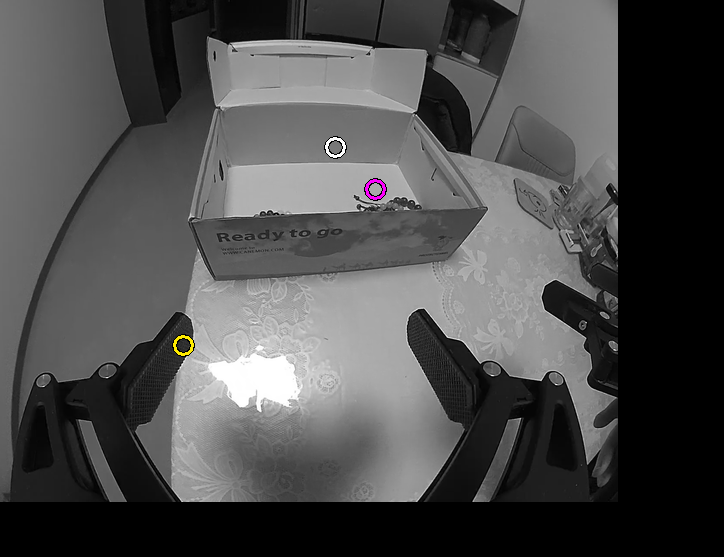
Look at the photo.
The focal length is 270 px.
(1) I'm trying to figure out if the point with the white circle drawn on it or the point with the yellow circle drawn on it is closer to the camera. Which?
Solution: The point with the yellow circle drawn on it
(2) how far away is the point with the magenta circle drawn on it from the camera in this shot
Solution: Around 44.1 centimetres
